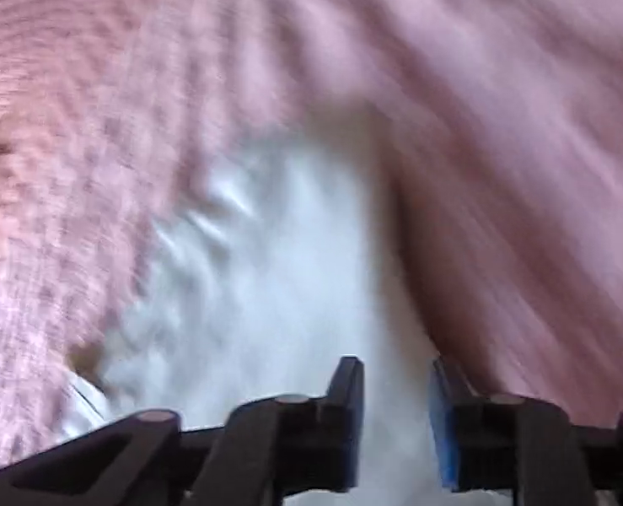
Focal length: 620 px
Is point (611, 88) more remote from the camera than the white garment seen at (260, 291)? Return a boolean. False
Is point (604, 229) more remote from the camera than point (201, 365)? Return a boolean. False
Is point (601, 370) more remote from the camera than point (190, 268)? Return a boolean. False
Is point (62, 387) more remote from the camera than point (438, 233)? Return a boolean. True
Length of the straight line joining point (601, 370) and the white garment seen at (260, 291)? Measure in cm. ~19.8 cm.
Give an estimate of the distance between point (190, 268) and point (201, 365). Measure in cm. ~7.9 cm.
